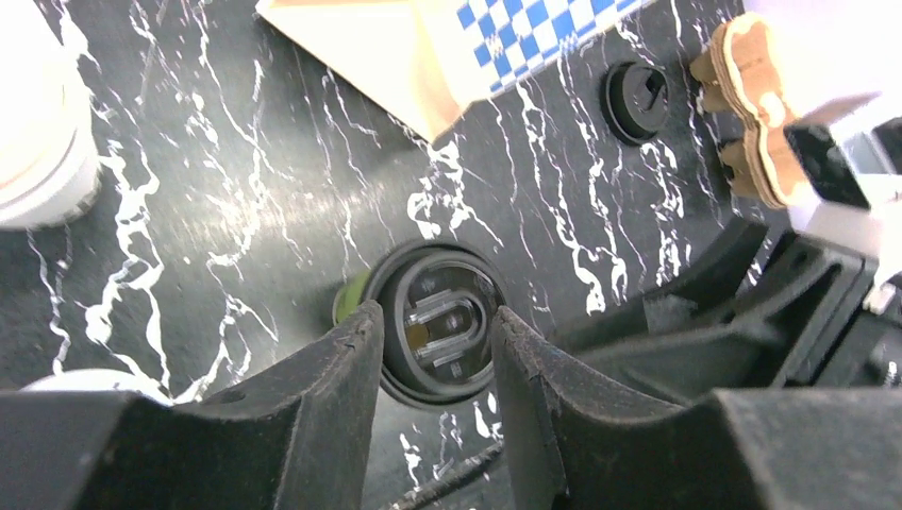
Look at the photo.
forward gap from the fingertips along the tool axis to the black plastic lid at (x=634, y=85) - 34.1 centimetres.
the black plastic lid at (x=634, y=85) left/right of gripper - Right.
